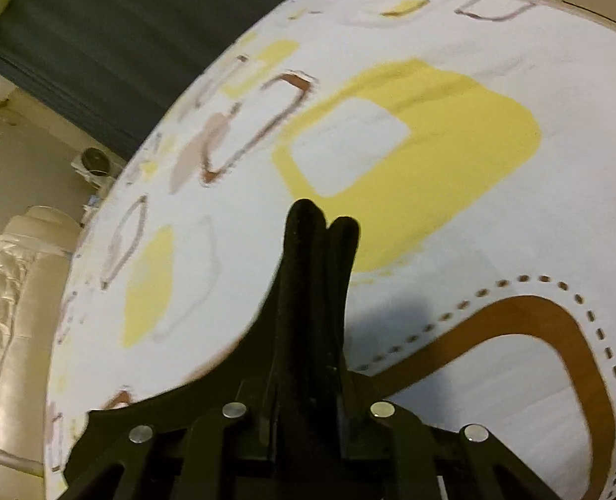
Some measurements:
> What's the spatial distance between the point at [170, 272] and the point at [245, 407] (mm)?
384 mm
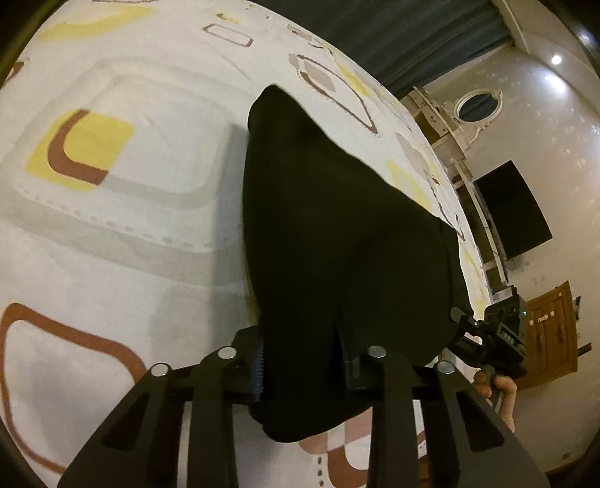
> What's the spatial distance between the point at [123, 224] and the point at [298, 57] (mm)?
586 mm
